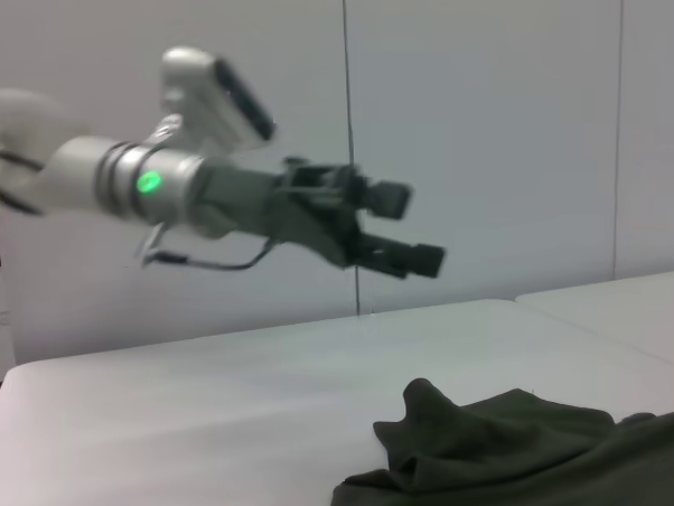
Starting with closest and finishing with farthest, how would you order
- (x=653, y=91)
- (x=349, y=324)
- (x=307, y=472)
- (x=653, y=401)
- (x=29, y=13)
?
(x=307, y=472) → (x=653, y=401) → (x=29, y=13) → (x=349, y=324) → (x=653, y=91)

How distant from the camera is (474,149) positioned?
0.897 meters

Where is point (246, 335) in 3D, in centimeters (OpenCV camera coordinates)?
(-10.6, 9.7, 80.0)

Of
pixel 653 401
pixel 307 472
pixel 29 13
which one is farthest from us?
pixel 29 13

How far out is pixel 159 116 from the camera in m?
0.779

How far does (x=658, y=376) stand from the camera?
0.604 meters

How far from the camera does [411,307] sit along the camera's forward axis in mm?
904

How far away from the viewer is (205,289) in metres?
0.827

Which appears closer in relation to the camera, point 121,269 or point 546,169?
point 121,269

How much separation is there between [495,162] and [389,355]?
0.344m

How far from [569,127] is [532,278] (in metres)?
0.214

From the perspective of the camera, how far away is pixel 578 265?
0.970m

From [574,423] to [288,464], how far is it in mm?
217

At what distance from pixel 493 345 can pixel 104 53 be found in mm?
527

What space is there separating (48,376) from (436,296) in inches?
18.95

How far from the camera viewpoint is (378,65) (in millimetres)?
844

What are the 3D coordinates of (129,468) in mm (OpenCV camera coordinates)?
(-148, 154, 493)

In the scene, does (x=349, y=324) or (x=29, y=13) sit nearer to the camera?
(x=29, y=13)

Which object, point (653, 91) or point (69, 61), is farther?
point (653, 91)

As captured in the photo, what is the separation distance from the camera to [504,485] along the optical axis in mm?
419

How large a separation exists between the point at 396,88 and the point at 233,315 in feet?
1.147

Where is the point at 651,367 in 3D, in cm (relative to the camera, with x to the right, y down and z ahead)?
(29.0, 10.6, 62.6)

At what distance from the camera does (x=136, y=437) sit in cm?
54.3
